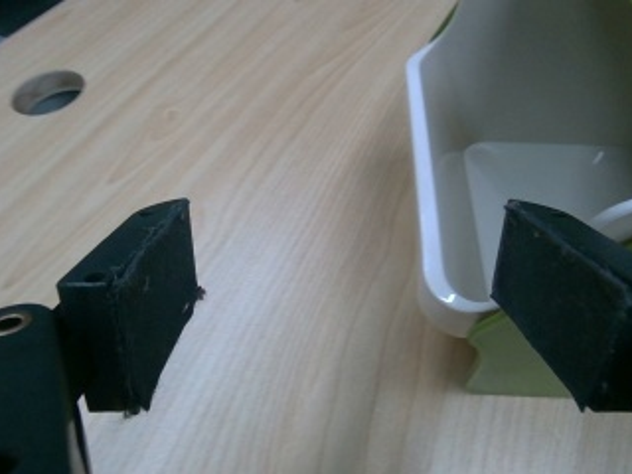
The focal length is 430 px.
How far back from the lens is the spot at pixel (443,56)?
Around 21.9 centimeters.
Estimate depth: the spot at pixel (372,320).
Roughly 19.8 centimeters from the viewpoint.
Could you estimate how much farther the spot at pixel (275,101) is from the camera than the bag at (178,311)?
I can't find the bag in this picture.
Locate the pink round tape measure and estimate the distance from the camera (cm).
The camera can't see the pink round tape measure from here.
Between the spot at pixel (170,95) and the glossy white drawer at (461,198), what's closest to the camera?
Should be the glossy white drawer at (461,198).
